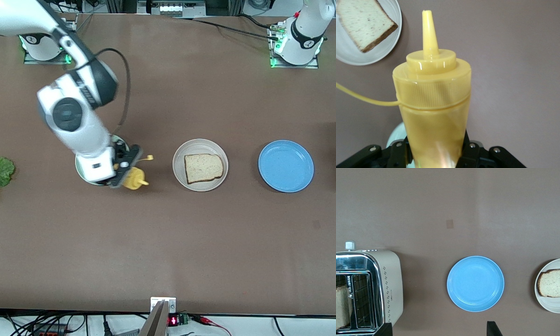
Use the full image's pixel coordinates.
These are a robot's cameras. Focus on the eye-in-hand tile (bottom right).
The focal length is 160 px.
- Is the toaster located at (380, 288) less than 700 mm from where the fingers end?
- Yes.
